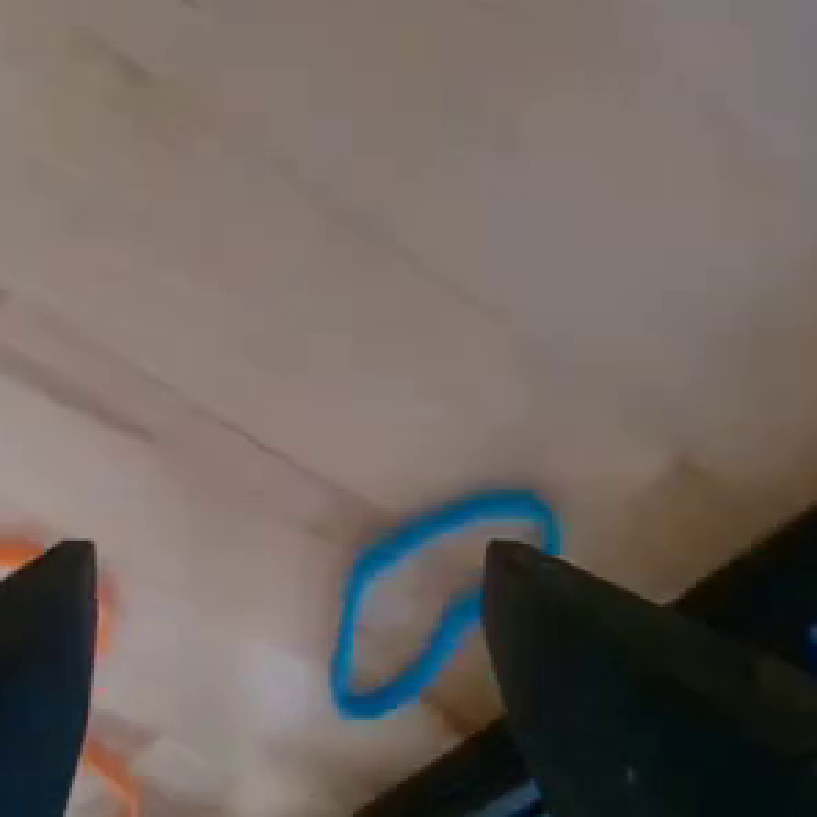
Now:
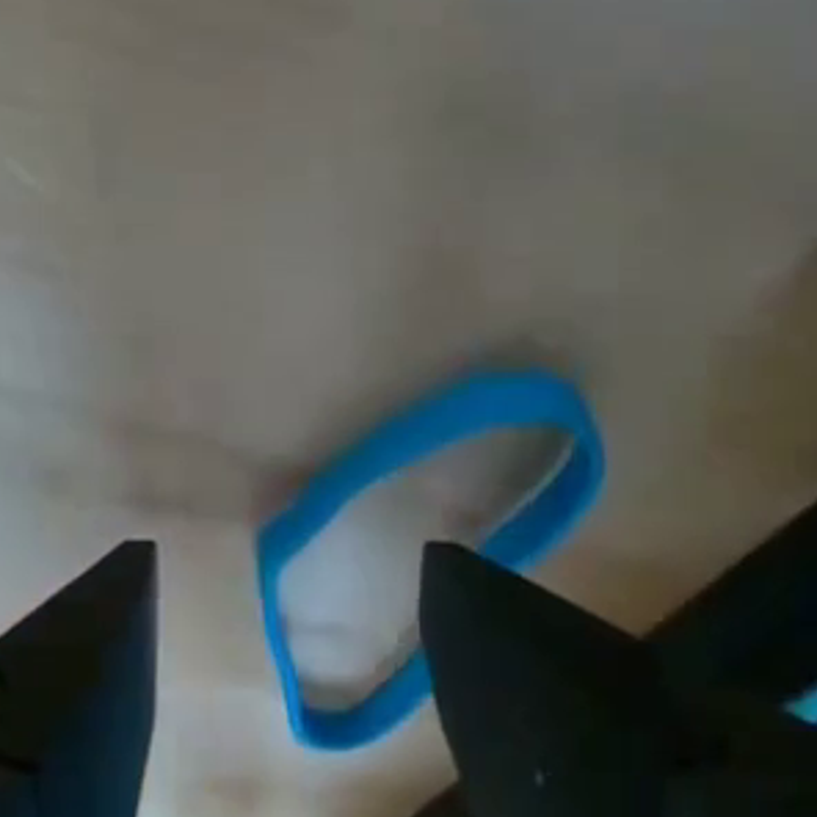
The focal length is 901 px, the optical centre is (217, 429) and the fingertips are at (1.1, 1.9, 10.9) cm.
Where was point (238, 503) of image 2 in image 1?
[348, 536]
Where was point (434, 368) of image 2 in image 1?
[480, 484]
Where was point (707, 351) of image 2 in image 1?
[620, 502]
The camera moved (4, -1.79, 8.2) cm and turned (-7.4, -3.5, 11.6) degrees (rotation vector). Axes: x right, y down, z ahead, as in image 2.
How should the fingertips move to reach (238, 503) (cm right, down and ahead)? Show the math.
In image 1: (348, 536)
Lens distortion: small
Corrected for the turn = (348, 536) rotated by (7.4, 3.5, -11.6) degrees = (411, 386)
Disparity in x = 411 - 238 = 173 px
Pixels from centre = 411 - 217 = 194 px
Depth = (focal length · move right - pixels from centre · move ahead) / disparity = (901 · 4 - 194 · 8.2) / 173 = (3604 - 1590.8) / 173 = 2013.2 / 173 = 11.6 cm
Right of the camera = (x - centre x) · depth / focal length = (238 - 217) · 11.6 / 901 = 0.3 cm
Down from the camera = (y - centre y) · depth / focal length = (503 - 429) · 11.6 / 901 = 1.0 cm
Offset = (right, down, depth) - fingertips = (0.3, 1.0, 11.6) - (1.1, 1.9, 10.9) = (-0.8, -0.9, 0.7) cm
Between the fingers? maybe
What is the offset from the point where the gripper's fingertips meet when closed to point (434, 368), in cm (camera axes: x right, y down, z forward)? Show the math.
In image 1: (480, 484)
Lens distortion: small
Corrected for the turn = (480, 484) rotated by (7.4, 3.5, -11.6) degrees = (536, 307)
Disparity in x = 536 - 434 = 102 px
Pixels from centre = 536 - 217 = 319 px
Depth = (focal length · move right - pixels from centre · move ahead) / disparity = (901 · 4 - 319 · 8.2) / 102 = (3604 - 2615.8) / 102 = 988.2 / 102 = 9.7 cm
Right of the camera = (x - centre x) · depth / focal length = (434 - 217) · 9.7 / 901 = 2.3 cm
Down from the camera = (y - centre y) · depth / focal length = (368 - 429) · 9.7 / 901 = -0.7 cm
Offset = (right, down, depth) - fingertips = (2.3, -0.7, 9.7) - (1.1, 1.9, 10.9) = (1.2, -2.6, -1.2) cm
Between the fingers? no
